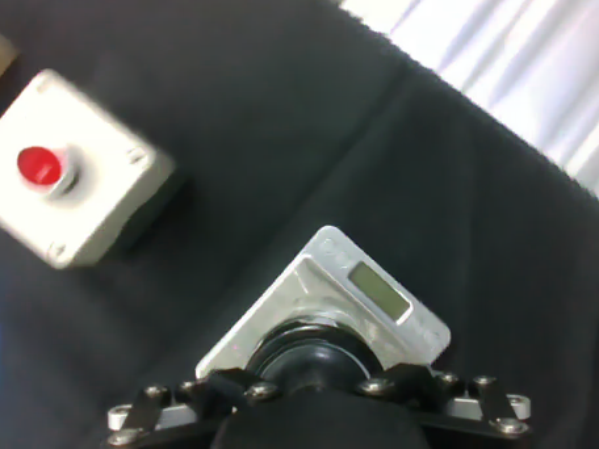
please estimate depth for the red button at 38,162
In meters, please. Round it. 0.29
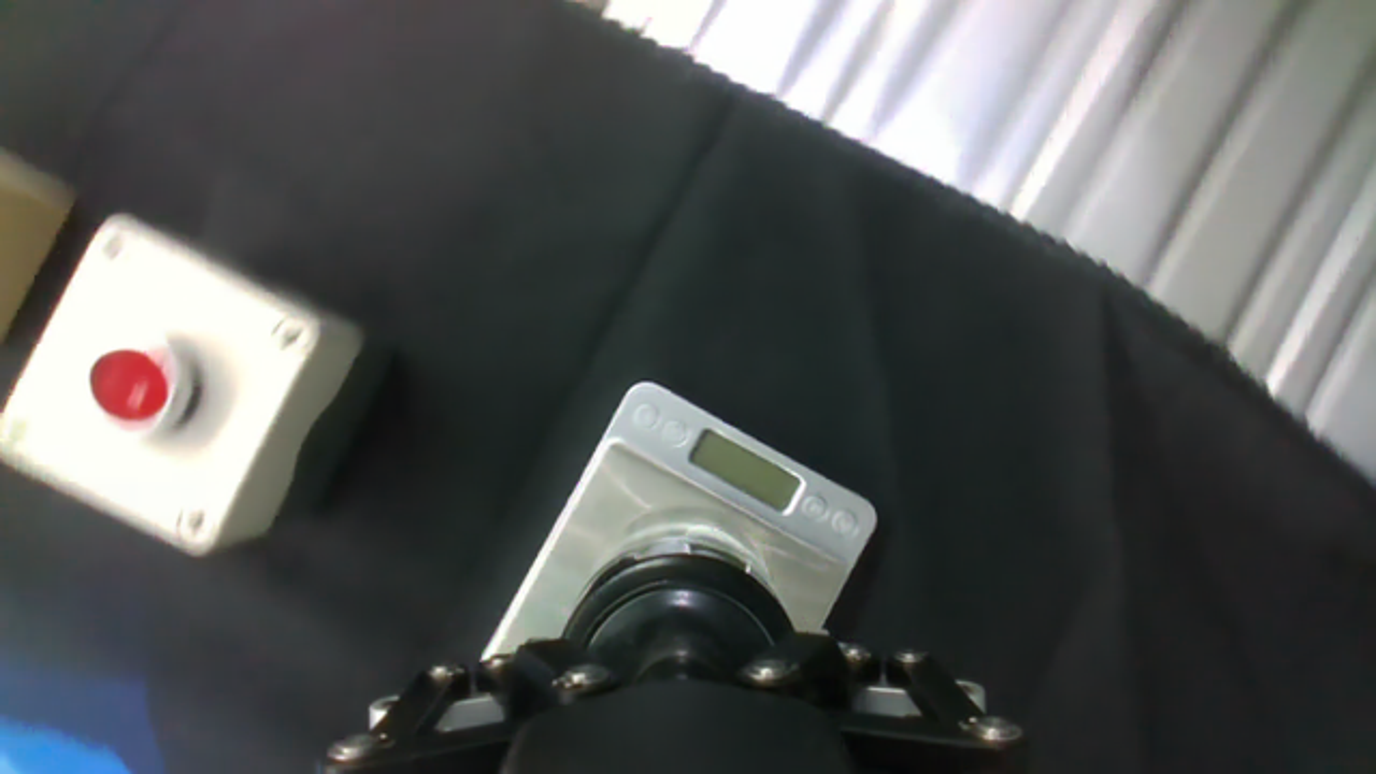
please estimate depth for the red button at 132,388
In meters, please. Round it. 0.28
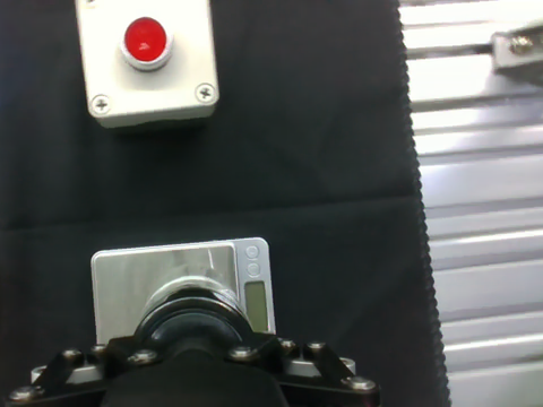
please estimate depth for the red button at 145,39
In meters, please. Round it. 0.28
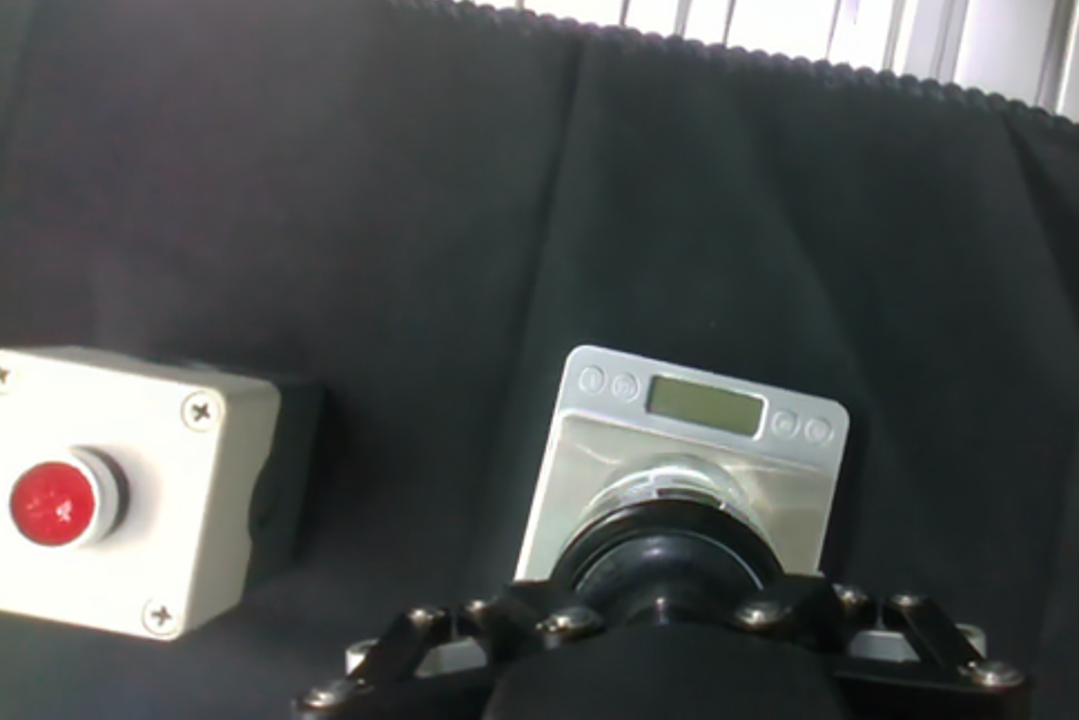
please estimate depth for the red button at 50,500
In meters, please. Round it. 0.28
